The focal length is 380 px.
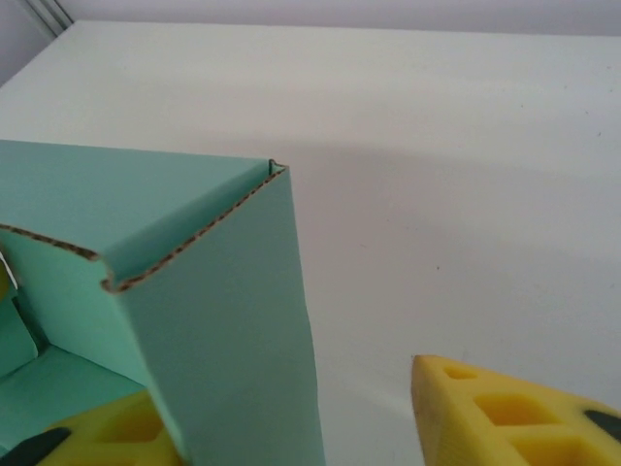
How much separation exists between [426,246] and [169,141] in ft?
0.84

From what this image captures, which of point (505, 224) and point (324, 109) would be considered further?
point (324, 109)

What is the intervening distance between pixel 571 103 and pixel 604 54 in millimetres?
56

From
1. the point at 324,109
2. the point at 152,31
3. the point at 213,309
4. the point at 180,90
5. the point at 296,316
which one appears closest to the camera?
the point at 213,309

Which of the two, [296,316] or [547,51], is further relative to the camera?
[547,51]

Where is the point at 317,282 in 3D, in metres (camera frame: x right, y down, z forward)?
(0.003, 0.032, 0.241)

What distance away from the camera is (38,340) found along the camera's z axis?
14.3 cm

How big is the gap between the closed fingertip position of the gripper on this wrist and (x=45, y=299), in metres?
0.11

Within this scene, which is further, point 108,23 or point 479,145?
point 108,23

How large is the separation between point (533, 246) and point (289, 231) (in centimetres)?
19.4

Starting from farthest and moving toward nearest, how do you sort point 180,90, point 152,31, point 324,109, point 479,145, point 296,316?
point 152,31
point 180,90
point 324,109
point 479,145
point 296,316

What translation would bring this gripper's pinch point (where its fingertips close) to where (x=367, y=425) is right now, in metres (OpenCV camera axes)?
(0.027, 0.062, 0.097)

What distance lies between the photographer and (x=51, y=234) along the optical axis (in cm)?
5.6

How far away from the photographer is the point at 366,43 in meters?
0.36

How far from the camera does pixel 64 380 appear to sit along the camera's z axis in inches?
5.26

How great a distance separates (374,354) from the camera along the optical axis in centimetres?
20.9

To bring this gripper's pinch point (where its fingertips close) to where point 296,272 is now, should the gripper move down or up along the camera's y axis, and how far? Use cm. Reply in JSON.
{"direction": "up", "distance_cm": 2.7}

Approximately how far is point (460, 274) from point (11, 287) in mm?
212

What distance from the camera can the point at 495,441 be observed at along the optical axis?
0.06m

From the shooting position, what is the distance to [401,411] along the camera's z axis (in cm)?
19.1

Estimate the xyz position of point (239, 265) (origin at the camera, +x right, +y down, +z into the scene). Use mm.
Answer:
(-13, 6, 66)

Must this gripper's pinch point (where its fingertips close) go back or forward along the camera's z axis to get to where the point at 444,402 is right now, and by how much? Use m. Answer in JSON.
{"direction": "back", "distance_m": 0.023}

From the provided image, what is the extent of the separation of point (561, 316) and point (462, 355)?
0.06 metres

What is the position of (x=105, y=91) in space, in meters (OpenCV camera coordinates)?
(-0.239, -0.162, 0.433)

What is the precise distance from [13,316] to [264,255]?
0.386 ft

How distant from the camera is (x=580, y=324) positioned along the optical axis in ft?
0.63

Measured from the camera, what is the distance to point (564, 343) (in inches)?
7.43
